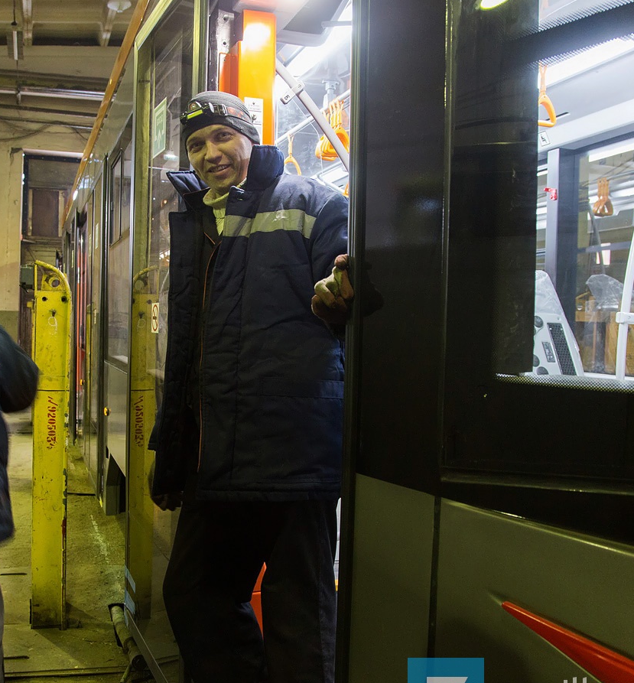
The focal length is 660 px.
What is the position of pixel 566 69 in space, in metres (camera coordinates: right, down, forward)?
(0.39, -0.43, 1.05)

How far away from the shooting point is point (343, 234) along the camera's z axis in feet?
4.99

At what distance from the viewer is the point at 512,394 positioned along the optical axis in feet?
2.73

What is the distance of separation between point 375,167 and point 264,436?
684 millimetres

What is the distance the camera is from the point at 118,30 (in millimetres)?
8483

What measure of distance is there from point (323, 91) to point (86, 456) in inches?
148

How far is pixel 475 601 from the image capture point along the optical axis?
33.2 inches

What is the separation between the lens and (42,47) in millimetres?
9021

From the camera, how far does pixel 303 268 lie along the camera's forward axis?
5.04ft

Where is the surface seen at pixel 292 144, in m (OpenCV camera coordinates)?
(-0.16, -1.31, 4.41)

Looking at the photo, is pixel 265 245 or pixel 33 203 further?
pixel 33 203

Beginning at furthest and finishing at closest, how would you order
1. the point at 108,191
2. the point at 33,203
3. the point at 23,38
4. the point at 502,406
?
the point at 33,203 → the point at 23,38 → the point at 108,191 → the point at 502,406

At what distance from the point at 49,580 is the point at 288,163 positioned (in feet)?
8.77

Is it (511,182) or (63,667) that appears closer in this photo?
(511,182)

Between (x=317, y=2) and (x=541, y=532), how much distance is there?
221 centimetres

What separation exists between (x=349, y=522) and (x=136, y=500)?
1821mm

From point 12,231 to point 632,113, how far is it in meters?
10.4

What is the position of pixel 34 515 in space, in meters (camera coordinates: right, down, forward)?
(-1.30, 0.80, 3.03)

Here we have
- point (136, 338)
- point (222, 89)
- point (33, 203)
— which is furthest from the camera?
point (33, 203)

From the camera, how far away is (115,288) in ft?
12.9

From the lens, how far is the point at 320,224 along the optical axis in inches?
60.7

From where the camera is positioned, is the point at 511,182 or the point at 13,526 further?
the point at 13,526

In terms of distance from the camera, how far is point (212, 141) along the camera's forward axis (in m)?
1.72
